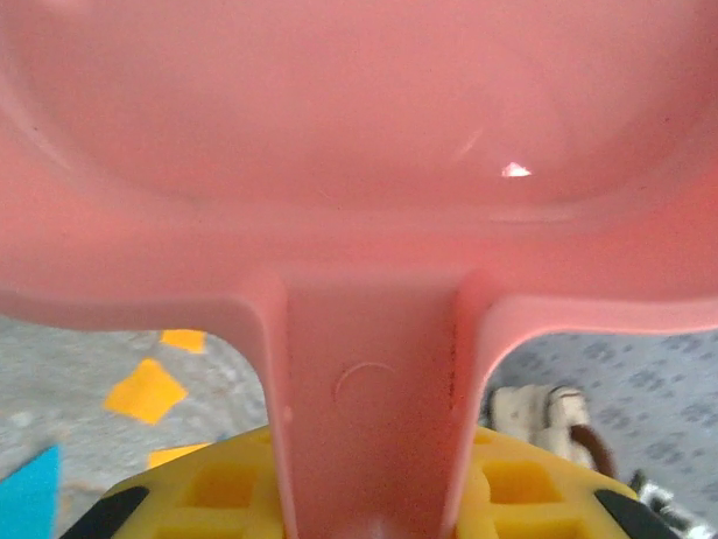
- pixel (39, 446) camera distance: 30 cm.
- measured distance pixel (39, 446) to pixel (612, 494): 35 cm.
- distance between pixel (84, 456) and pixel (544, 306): 37 cm.
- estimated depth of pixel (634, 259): 6 cm.
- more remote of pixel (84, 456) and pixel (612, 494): Pixel (84, 456).
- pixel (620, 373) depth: 79 cm.
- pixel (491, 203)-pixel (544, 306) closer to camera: Pixel (544, 306).
